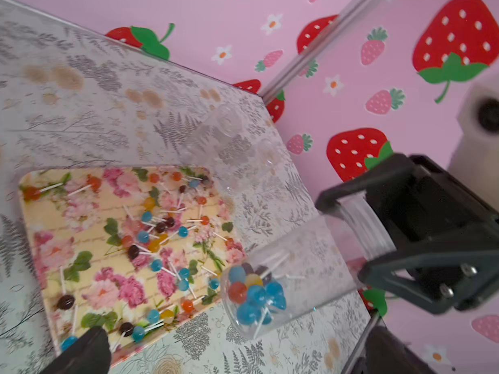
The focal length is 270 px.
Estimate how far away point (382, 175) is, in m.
0.20
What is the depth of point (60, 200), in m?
0.32
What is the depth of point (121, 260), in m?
0.33
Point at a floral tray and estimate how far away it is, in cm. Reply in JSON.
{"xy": [78, 205], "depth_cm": 32.9}
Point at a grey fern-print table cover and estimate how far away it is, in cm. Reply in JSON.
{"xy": [0, 94], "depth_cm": 33.1}
